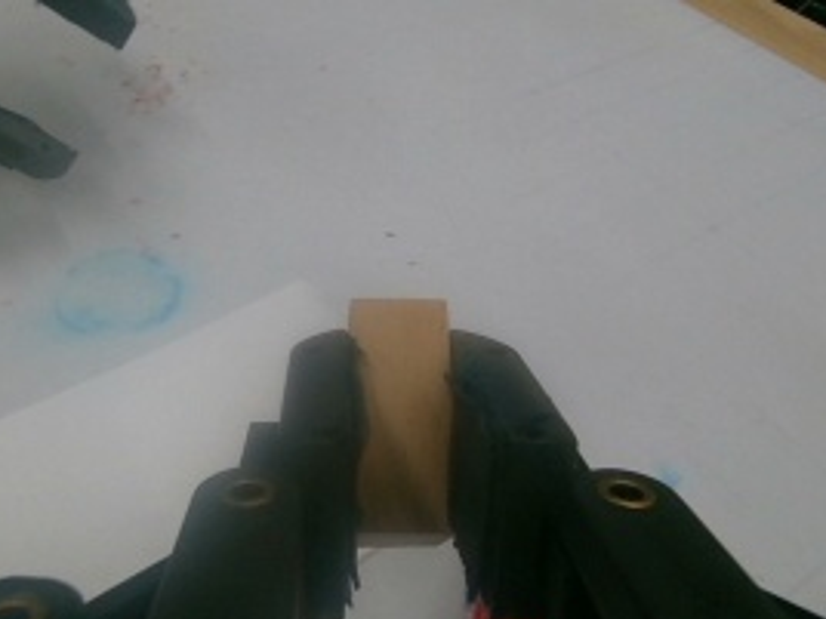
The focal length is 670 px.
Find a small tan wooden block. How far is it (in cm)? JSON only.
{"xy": [396, 327], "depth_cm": 10.4}
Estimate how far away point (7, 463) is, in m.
0.218
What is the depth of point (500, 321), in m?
0.259
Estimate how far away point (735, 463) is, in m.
0.226
